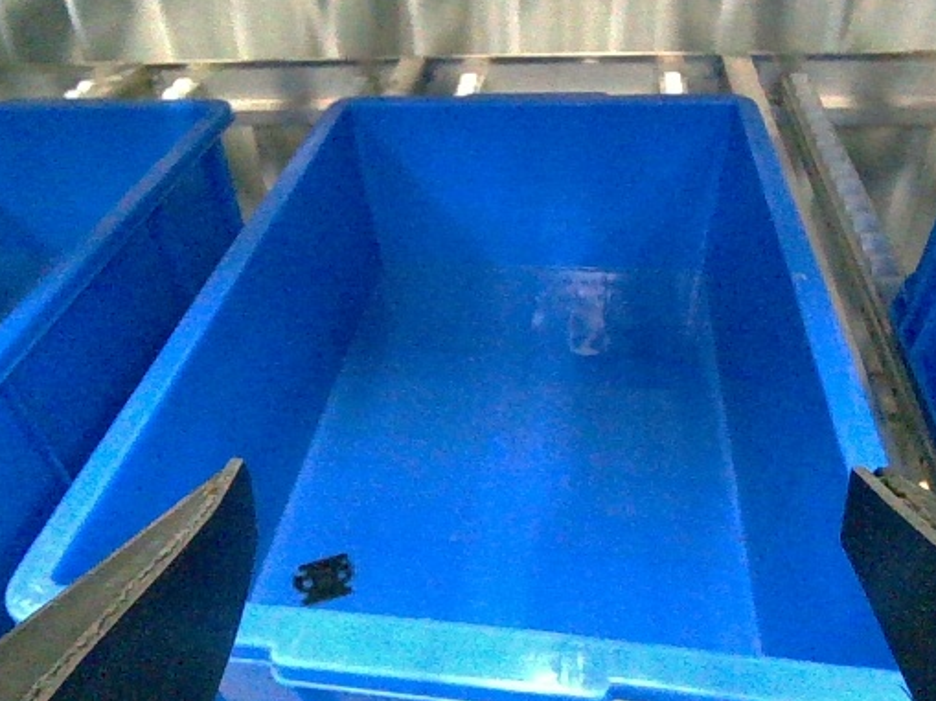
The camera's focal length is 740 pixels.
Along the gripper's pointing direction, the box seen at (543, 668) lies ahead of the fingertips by 0.079 metres.
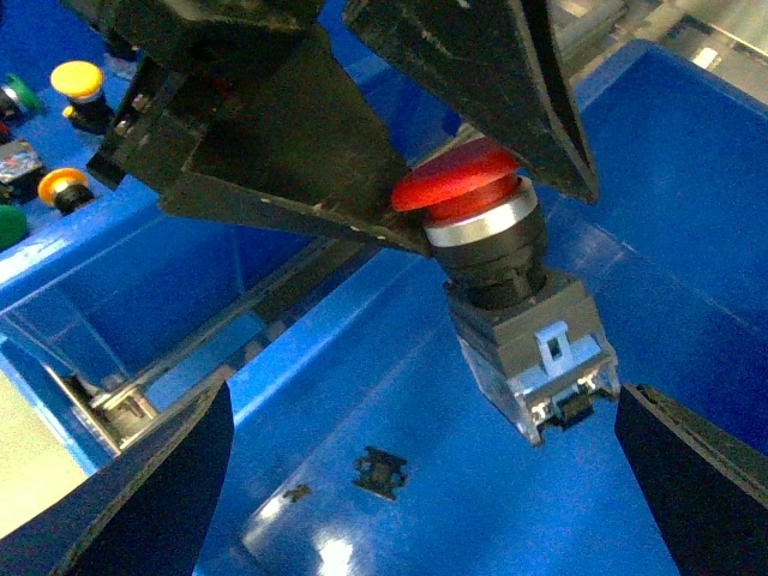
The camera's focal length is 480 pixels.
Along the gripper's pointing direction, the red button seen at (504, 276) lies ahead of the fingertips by 0.027 metres.
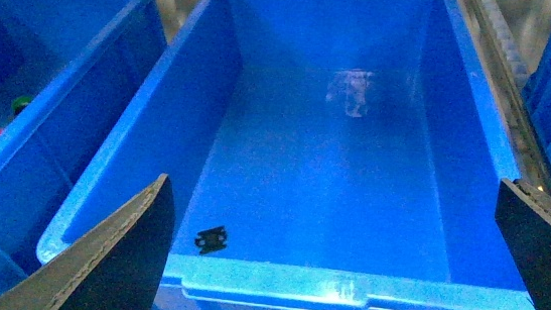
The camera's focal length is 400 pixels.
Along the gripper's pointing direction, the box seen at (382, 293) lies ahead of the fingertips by 0.076 metres.
